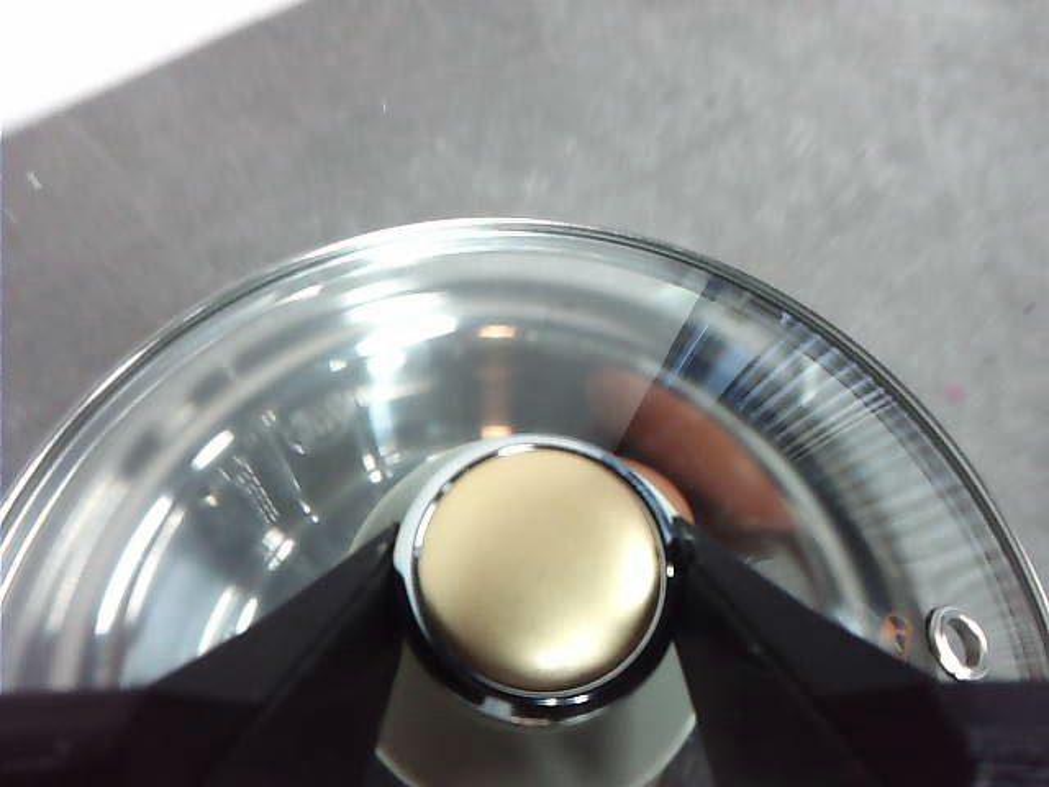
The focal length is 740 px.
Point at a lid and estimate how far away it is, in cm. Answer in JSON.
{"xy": [227, 466], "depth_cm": 21.8}
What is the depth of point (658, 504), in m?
0.113
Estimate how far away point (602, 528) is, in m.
0.108
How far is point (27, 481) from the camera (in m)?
0.172
